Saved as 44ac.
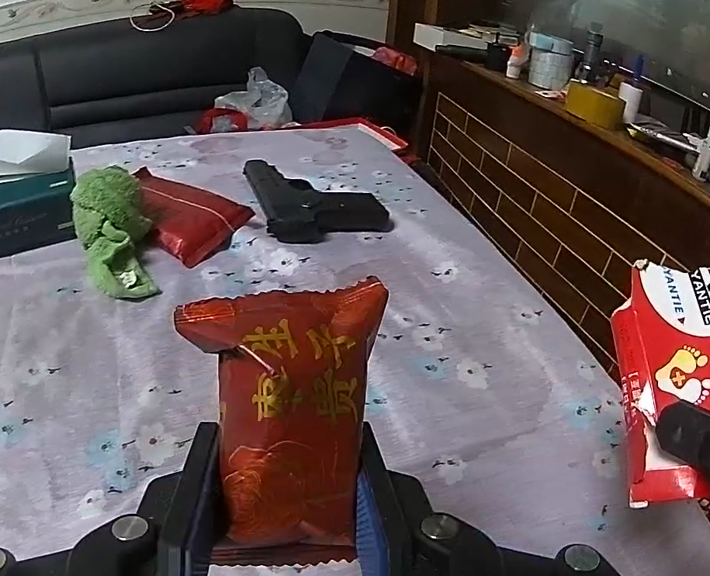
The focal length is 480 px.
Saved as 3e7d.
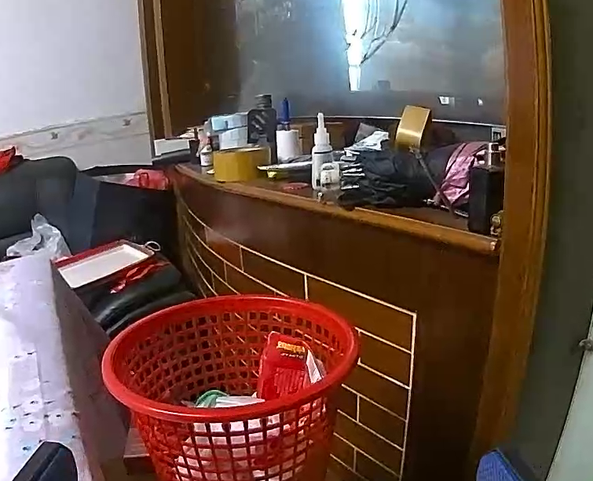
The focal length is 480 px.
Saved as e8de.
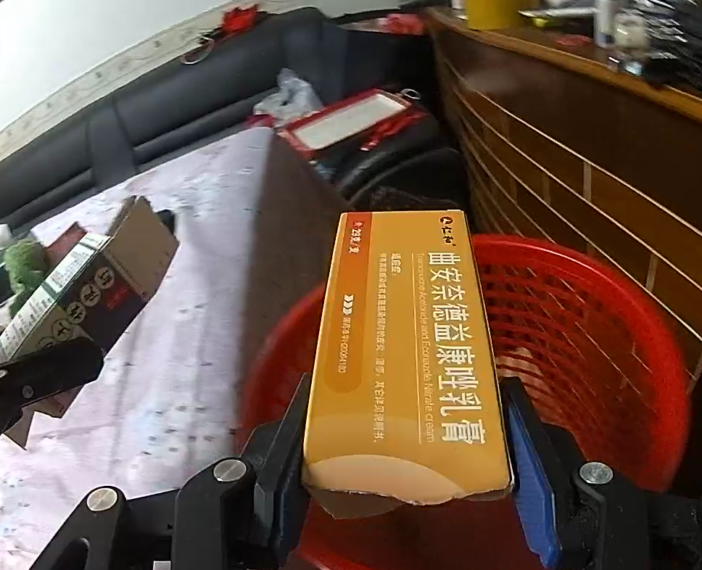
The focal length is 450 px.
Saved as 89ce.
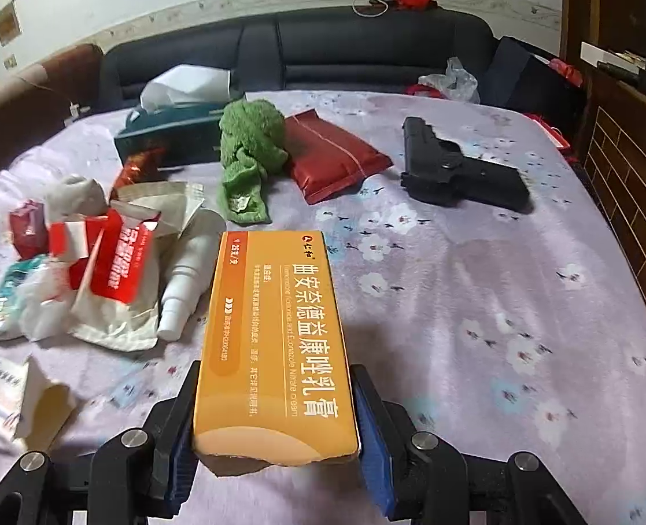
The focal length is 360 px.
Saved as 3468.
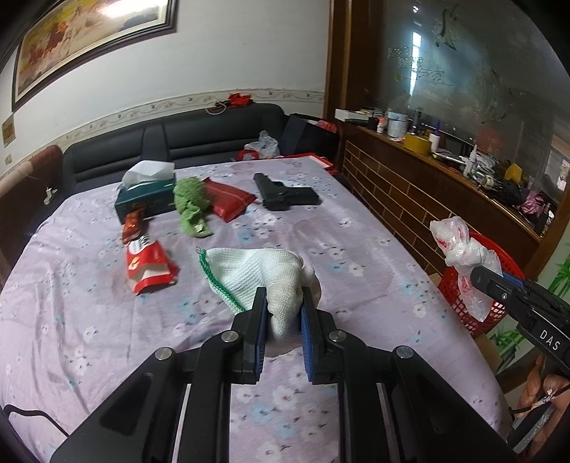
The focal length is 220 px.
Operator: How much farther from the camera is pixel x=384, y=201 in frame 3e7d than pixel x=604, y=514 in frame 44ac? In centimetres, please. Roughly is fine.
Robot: 34 centimetres.
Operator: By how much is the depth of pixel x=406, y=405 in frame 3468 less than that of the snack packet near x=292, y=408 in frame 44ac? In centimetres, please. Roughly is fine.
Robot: 5 centimetres.
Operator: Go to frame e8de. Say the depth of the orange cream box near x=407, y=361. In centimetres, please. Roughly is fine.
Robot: 11 centimetres.
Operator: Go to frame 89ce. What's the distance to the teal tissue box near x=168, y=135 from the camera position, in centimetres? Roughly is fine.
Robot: 34 centimetres.
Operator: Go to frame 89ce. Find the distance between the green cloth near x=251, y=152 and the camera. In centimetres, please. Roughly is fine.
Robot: 29 centimetres.
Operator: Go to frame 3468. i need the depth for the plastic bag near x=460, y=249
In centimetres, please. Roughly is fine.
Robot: 13 centimetres.
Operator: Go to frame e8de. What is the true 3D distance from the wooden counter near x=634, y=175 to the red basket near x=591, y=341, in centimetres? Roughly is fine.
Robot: 21 centimetres.
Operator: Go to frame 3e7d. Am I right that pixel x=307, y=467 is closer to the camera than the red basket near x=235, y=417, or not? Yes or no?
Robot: No.
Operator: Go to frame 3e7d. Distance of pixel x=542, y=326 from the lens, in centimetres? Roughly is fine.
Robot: 43 centimetres.
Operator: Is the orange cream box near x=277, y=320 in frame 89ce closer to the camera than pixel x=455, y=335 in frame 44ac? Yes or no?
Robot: Yes.
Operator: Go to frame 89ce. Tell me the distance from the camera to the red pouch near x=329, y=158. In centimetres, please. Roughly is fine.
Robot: 31 centimetres.
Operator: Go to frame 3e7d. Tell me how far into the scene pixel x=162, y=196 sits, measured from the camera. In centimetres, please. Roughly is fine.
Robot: 146 centimetres.
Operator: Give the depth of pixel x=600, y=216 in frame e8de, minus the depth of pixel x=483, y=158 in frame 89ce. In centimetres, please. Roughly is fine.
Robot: 9 centimetres.
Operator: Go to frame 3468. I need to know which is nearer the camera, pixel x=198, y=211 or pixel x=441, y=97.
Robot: Pixel x=198, y=211.
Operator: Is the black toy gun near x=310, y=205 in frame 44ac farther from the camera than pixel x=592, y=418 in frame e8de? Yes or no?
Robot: Yes.
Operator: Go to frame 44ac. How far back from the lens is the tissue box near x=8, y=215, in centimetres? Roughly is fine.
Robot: 34 centimetres.
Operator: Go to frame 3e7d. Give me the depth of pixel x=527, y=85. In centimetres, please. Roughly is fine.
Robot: 37 centimetres.
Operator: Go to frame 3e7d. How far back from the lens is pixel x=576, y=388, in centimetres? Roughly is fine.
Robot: 51 centimetres.
